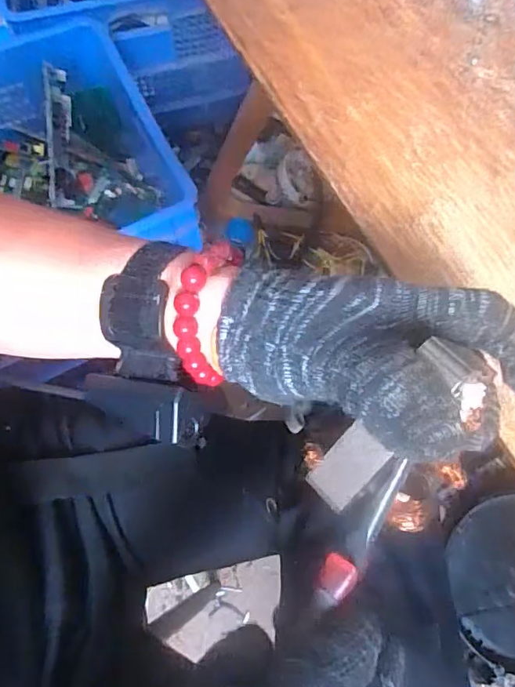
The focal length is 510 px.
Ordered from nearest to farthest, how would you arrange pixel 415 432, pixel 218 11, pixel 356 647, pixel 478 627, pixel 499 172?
pixel 415 432, pixel 356 647, pixel 499 172, pixel 218 11, pixel 478 627

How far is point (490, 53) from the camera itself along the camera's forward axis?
400mm

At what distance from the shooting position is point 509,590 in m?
0.894

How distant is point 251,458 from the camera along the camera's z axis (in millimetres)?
452

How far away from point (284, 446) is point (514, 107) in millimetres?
317

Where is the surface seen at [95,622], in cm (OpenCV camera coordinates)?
(-12.2, 21.3, 37.2)

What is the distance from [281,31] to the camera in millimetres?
399

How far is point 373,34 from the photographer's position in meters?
0.400

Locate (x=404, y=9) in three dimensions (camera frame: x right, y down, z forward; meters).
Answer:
(0.112, -0.245, 0.408)

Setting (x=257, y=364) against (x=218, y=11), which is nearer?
(x=257, y=364)

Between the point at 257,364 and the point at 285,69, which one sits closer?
the point at 257,364

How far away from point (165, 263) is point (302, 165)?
3.264ft

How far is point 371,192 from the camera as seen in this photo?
0.360 metres

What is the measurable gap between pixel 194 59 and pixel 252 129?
186mm

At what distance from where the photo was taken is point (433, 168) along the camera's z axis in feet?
1.200

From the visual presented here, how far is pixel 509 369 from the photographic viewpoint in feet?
0.779

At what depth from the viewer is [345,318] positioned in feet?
0.704

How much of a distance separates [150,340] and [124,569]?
0.239 metres

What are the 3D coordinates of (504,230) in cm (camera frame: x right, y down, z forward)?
(16.8, -7.3, 34.9)

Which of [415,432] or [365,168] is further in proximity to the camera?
[365,168]

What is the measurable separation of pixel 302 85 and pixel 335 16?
0.066m

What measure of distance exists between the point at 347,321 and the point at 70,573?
269 millimetres

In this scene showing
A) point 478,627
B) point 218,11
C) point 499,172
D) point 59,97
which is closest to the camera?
point 499,172
